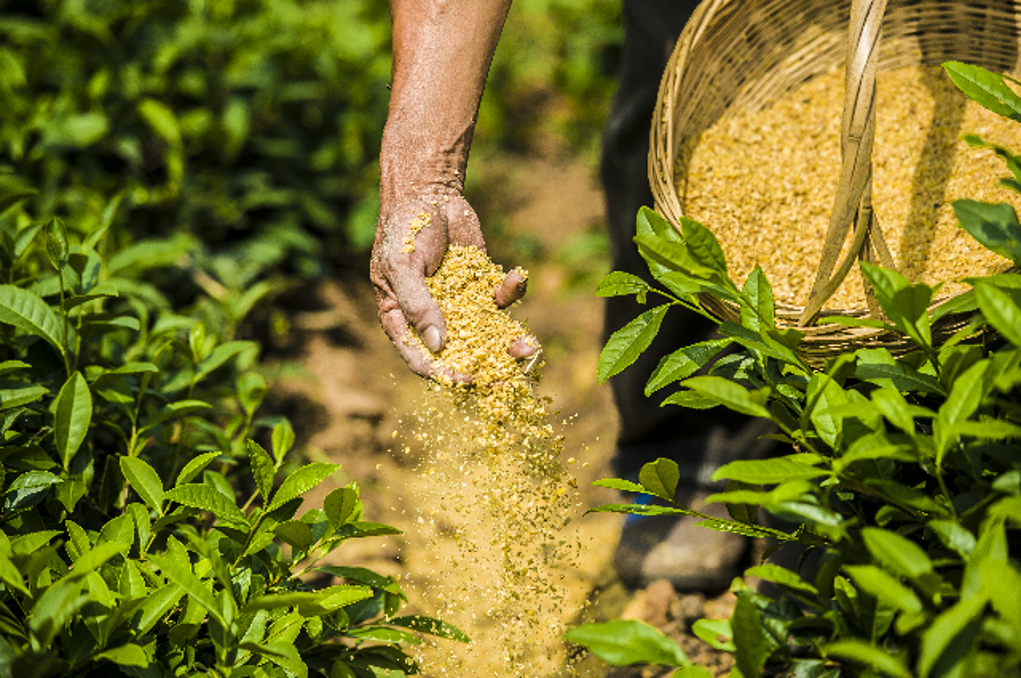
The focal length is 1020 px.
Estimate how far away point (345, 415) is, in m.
1.215
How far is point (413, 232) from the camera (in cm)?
72.6
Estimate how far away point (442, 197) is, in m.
0.749
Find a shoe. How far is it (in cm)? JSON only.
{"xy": [680, 547], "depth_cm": 99.5}
